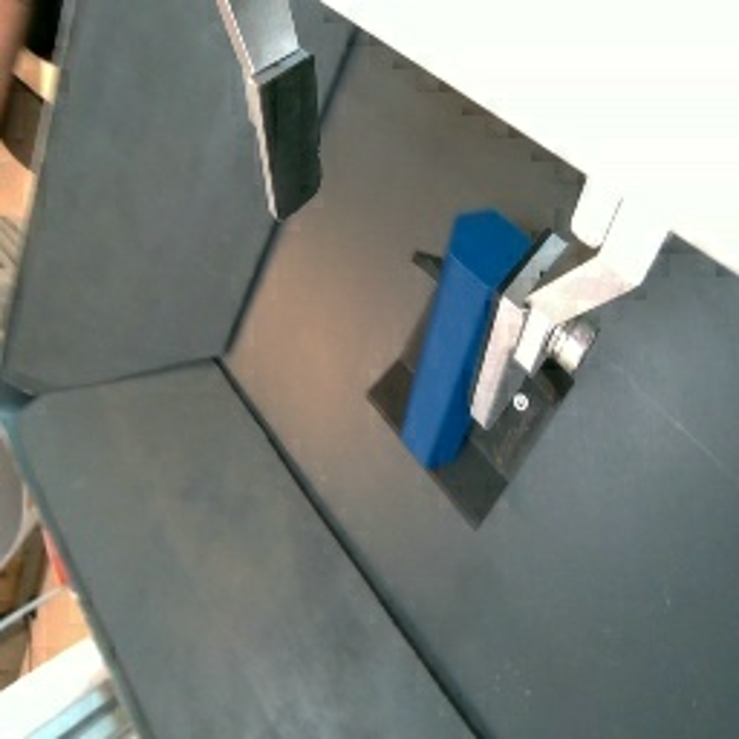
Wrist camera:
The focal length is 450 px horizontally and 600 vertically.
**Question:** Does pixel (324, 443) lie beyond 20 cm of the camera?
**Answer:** Yes.

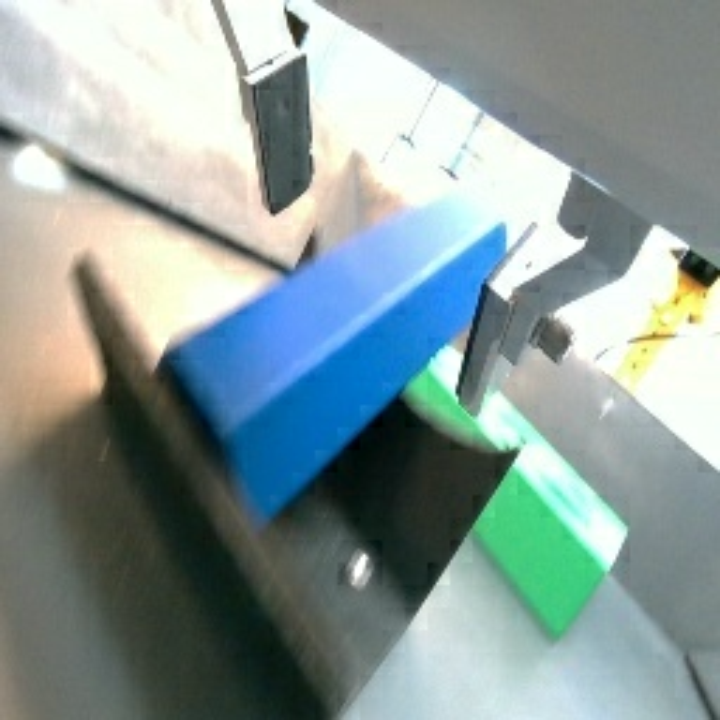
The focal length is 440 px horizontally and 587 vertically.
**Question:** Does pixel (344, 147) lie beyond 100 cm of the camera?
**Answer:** No.

